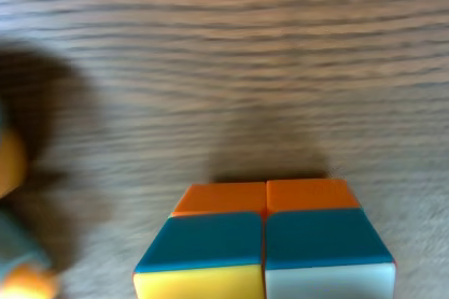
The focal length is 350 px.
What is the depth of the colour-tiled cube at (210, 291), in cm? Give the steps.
Physical size ~ 2.5 cm
Opposite edges: (138, 296), (262, 289)
Size in the image = sqrt((262 - 138)**2 + (296 - 289)**2) = 124 px
Distance from the camera = focal length * physical size / size in the image = 350 * 2.5 / 124 = 7.1 cm
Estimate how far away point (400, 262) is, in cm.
13.0
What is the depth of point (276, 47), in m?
0.103
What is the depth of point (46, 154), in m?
0.115
